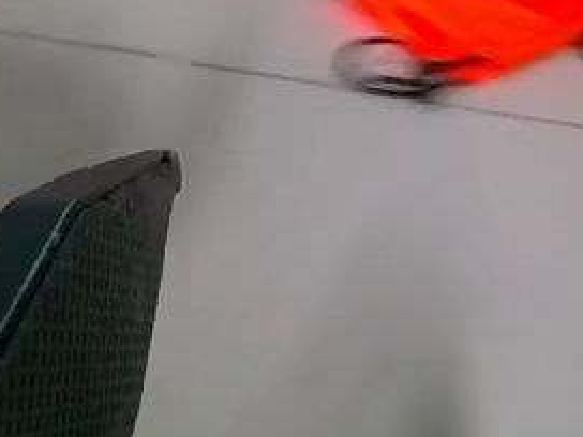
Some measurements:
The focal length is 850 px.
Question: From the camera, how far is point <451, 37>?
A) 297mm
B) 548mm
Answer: A)

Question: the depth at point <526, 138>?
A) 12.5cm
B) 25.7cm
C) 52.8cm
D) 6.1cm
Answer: B)

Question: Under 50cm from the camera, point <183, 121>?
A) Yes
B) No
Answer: A)

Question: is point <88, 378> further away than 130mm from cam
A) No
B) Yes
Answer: A)

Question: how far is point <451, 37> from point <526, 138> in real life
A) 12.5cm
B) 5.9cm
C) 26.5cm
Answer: B)

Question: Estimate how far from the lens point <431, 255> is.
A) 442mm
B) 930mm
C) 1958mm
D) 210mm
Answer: D)

